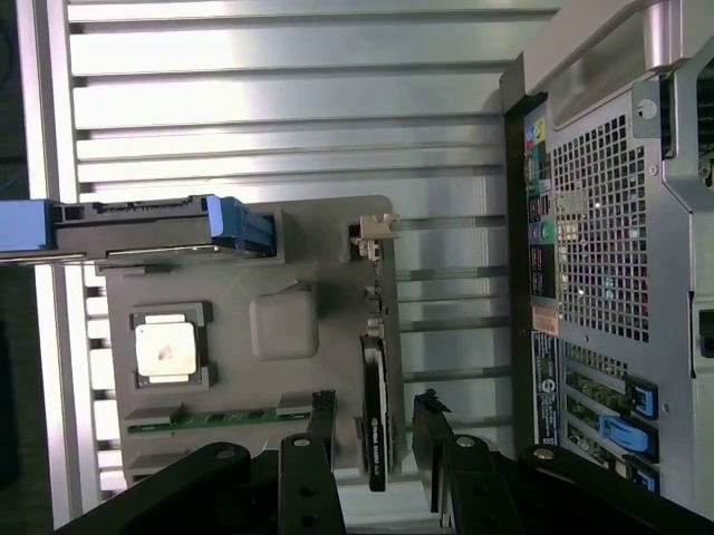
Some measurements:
**Question:** What's the range from the camera to the spot at (124, 360)?
**Answer:** 32.7 centimeters.

**Question:** Find the depth of the spot at (470, 455).
**Answer:** 9.8 centimeters.

**Question:** Can you measure the spot at (296, 233) to the spot at (482, 50)?
**Answer:** 20.1 centimeters.

